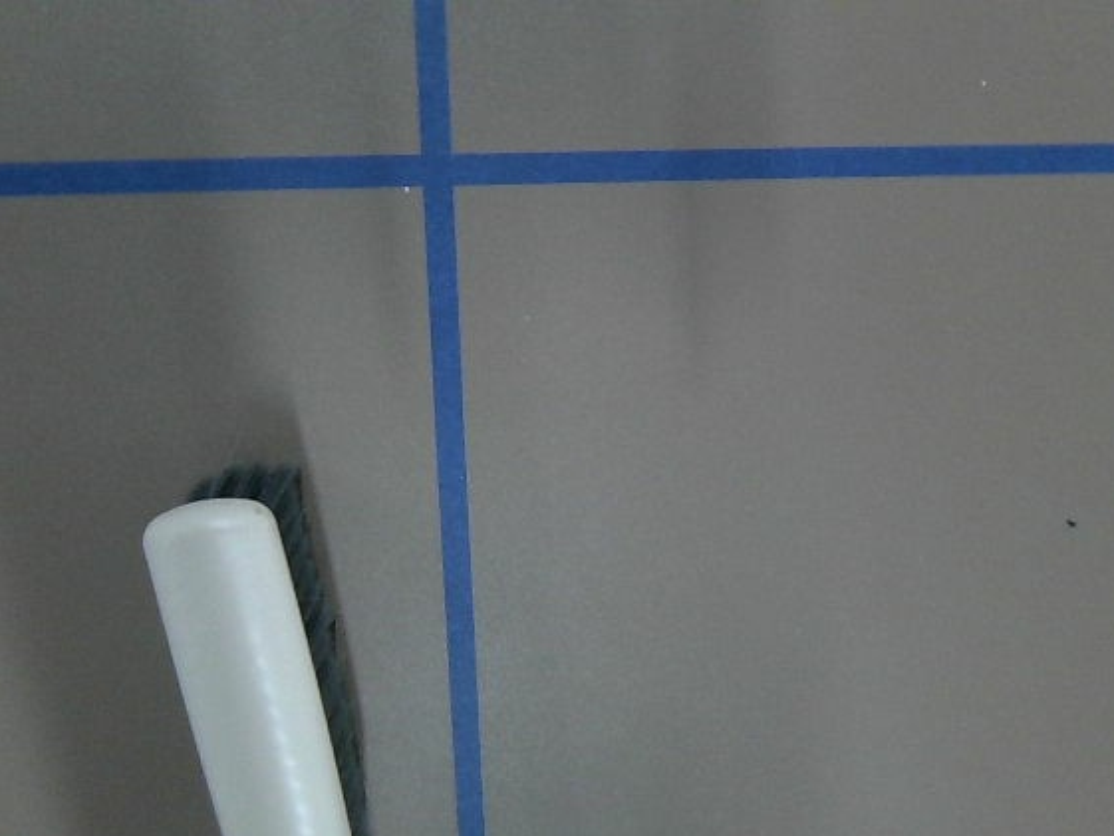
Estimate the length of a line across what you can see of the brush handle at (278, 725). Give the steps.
True size ≈ 3.7 cm
Edges: (197, 746), (323, 714)
Apparent size = √((323 − 197)² + (746 − 714)²) = 130 px
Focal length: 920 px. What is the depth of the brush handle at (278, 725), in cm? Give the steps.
Depth = focal length × true size ÷ apparent size = 920 × 3.7 ÷ 130 = 26.2 cm
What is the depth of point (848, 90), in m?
0.31
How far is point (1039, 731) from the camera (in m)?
0.37
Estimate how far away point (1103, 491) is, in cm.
35.2
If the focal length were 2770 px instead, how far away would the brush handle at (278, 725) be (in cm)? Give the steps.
Depth = focal length × true size ÷ apparent size = 2770 × 3.7 ÷ 130 = 78.8 cm
